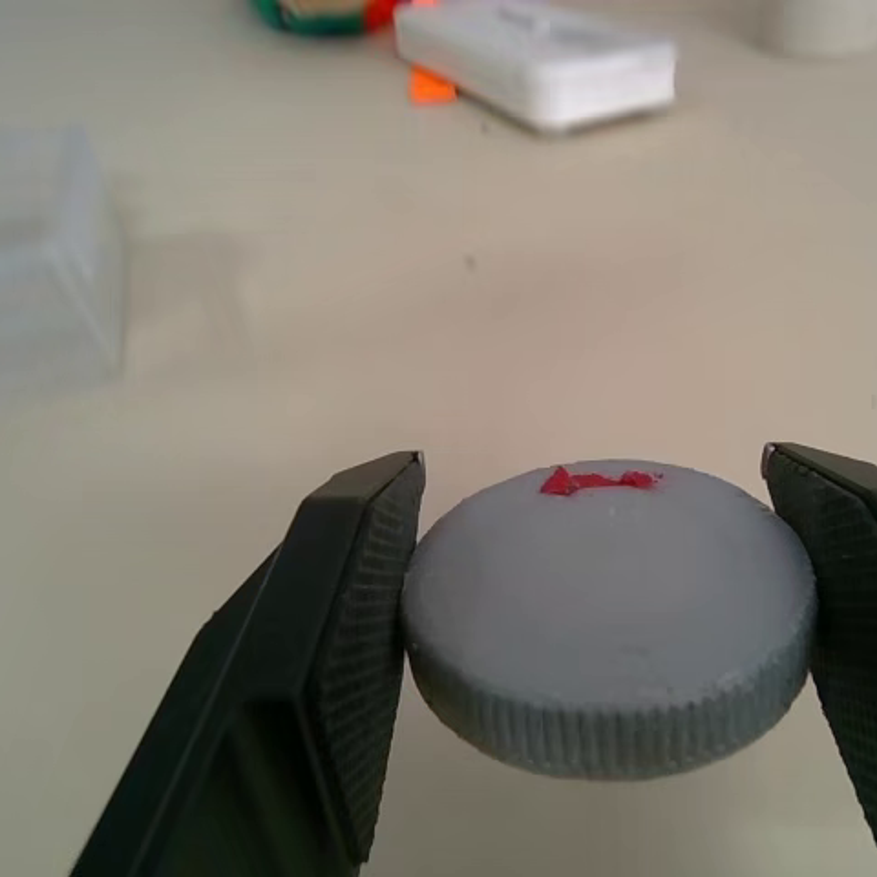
1. depth of the lid at (609,611)
7.4cm
2. I'm about to grab the lid at (609,611). How wide is it?
4.3cm
